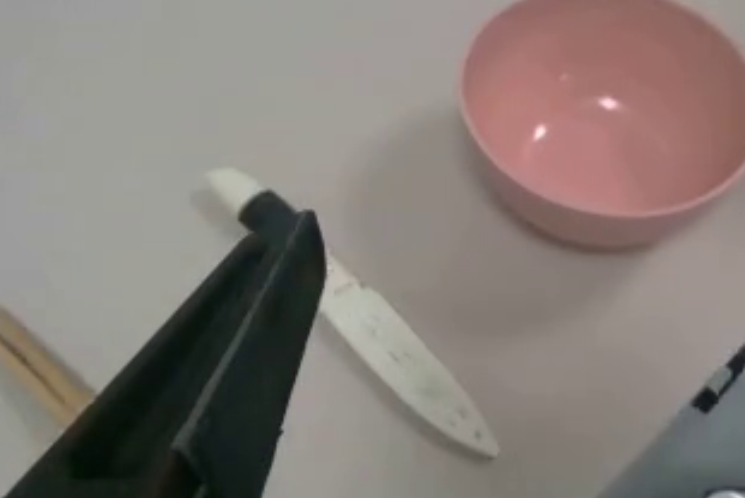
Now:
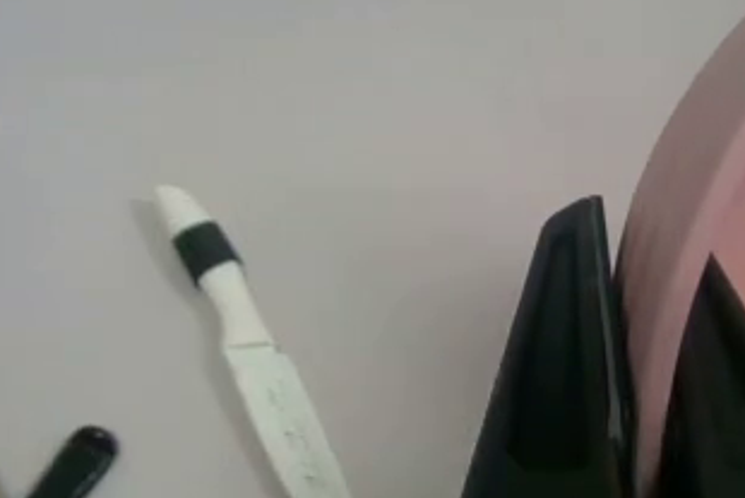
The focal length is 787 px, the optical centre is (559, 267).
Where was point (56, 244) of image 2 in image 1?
[140, 251]
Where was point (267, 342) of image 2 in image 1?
[352, 282]
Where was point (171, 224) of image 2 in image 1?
[232, 204]
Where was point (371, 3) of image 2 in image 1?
out of view
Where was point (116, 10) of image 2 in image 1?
[111, 15]
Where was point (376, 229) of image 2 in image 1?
[415, 145]
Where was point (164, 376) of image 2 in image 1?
hidden
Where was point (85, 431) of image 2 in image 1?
hidden
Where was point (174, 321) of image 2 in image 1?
hidden
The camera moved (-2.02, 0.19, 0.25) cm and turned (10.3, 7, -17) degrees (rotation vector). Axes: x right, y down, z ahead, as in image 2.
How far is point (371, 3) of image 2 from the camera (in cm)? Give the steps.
Match in image 1: out of view, so can't triangulate
Depth ≈ 55.1 cm
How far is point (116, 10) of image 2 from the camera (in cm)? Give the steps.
Match in image 1: (111, 15)
Lens distortion: small
Without the rotation = (111, 15) rotated by (-10.3, -7, 17) degrees = (83, 16)
Parallax in x = 83 − 116 = -33 px
Pixels from centre = 83 − 559 = -476 px
Depth = (focal length × move right − pixels from centre × move ahead) ÷ parallax = (787 × (-2.02) − (-476) × 0.25) ÷ (-33) = (-1589.74 − (-119)) ÷ (-33) = -1470.74 ÷ (-33) = 44.6 cm
